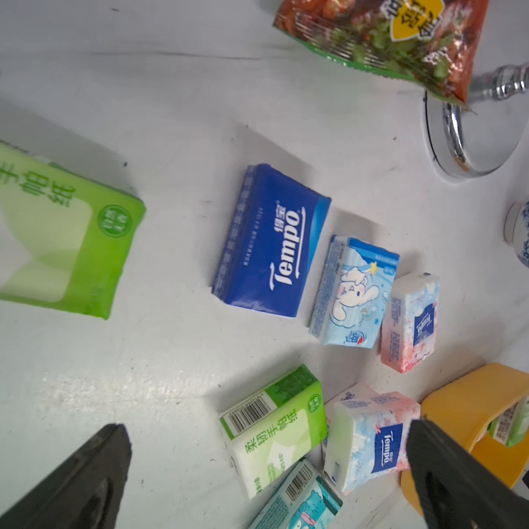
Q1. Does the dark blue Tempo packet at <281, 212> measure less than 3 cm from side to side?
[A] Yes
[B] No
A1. [B] No

